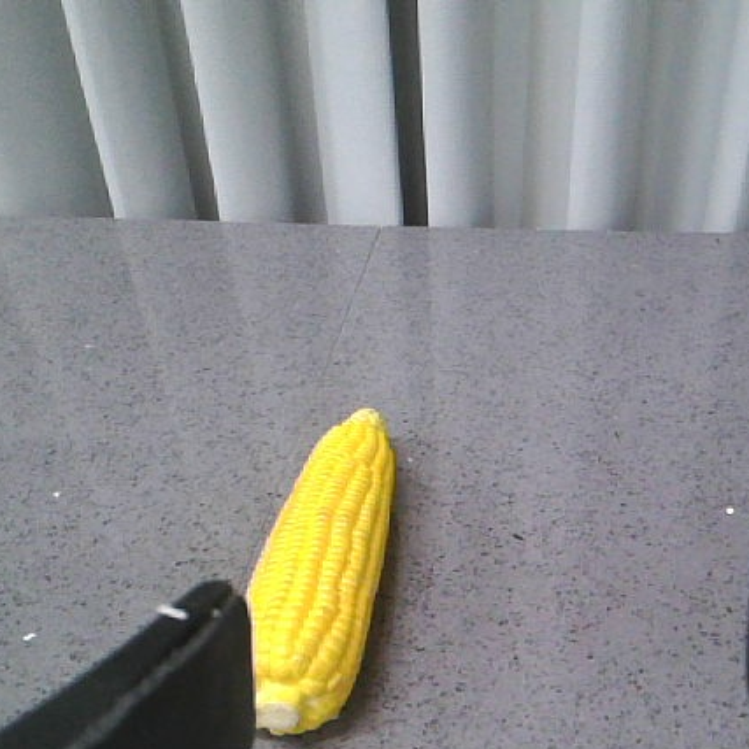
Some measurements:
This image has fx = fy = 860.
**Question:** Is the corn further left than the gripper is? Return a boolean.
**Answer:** true

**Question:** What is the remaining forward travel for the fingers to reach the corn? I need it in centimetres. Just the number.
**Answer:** 18.6

